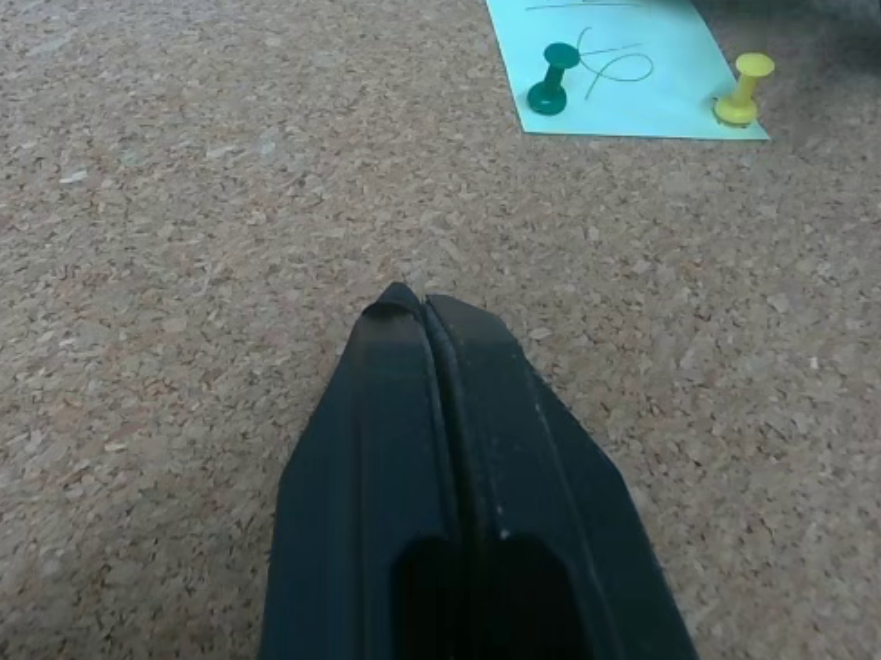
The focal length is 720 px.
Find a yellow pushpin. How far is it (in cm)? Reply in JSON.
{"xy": [744, 85], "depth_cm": 14.1}
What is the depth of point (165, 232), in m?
0.117
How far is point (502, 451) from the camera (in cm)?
6.6
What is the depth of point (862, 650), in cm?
8.4
